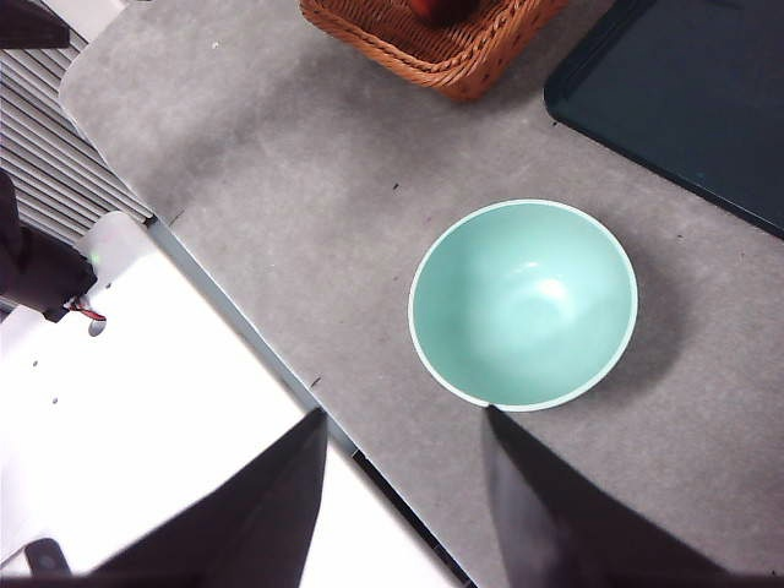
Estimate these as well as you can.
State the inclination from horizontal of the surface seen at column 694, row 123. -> 1 degree
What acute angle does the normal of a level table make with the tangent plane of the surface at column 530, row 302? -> 84 degrees
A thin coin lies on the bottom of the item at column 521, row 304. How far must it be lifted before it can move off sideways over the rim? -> 6.4 centimeters
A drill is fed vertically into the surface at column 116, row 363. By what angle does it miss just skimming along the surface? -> 90 degrees
